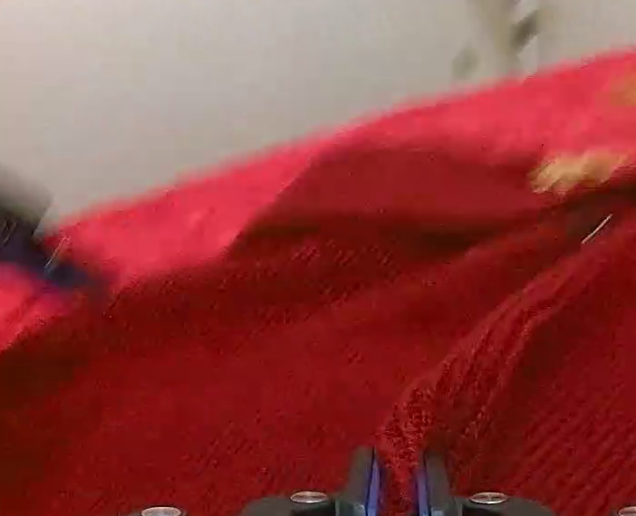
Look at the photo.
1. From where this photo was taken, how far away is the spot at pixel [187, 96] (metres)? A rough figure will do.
About 1.67 m
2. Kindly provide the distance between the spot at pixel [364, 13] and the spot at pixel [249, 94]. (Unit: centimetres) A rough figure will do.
About 46 cm
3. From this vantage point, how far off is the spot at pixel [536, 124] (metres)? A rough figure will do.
About 0.82 m
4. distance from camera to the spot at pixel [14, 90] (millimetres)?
About 1396 mm
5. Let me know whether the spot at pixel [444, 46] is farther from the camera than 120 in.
No
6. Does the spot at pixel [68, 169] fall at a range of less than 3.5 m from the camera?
Yes
